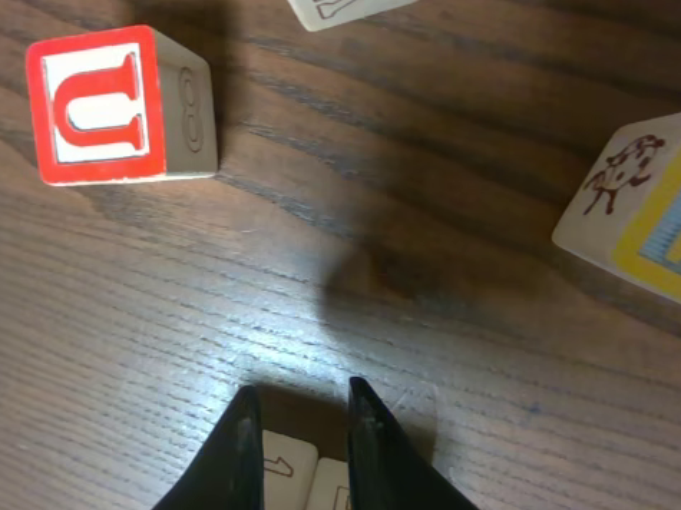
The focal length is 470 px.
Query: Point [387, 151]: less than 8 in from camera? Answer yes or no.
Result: Yes.
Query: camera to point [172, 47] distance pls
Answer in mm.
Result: 96 mm.
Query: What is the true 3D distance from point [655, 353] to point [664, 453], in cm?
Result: 2.5 cm.
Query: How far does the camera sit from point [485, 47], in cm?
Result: 11.0 cm.
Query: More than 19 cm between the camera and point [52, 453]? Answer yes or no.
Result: No.
